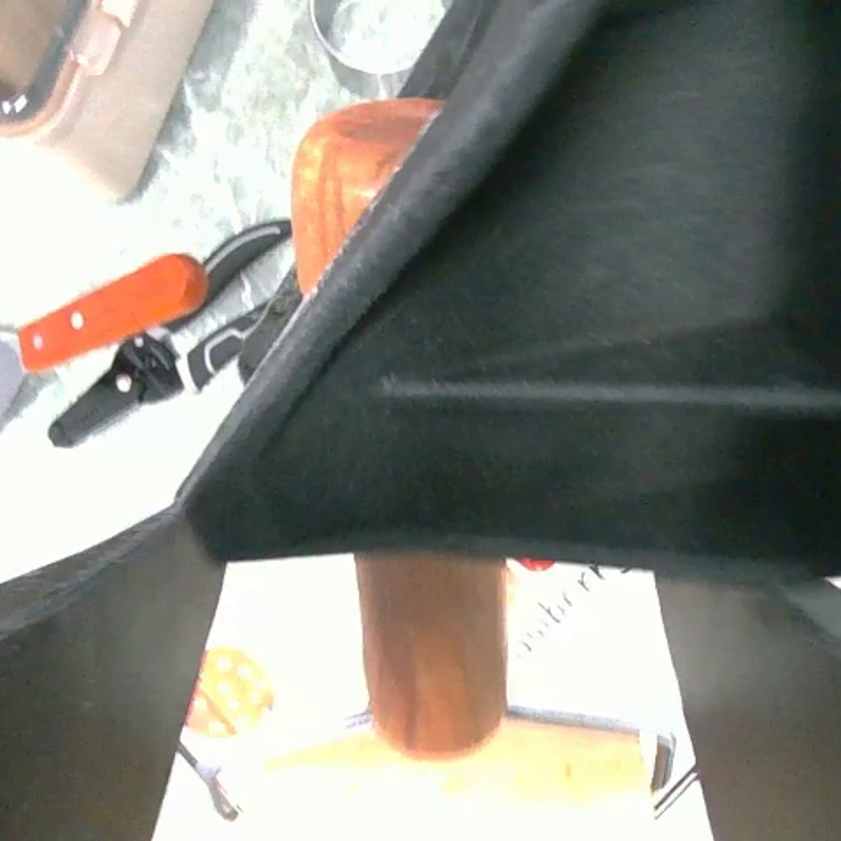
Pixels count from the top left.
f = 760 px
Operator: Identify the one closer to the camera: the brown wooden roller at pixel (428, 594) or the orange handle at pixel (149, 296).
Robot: brown wooden roller
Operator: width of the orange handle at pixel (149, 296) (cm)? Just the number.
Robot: 2.6
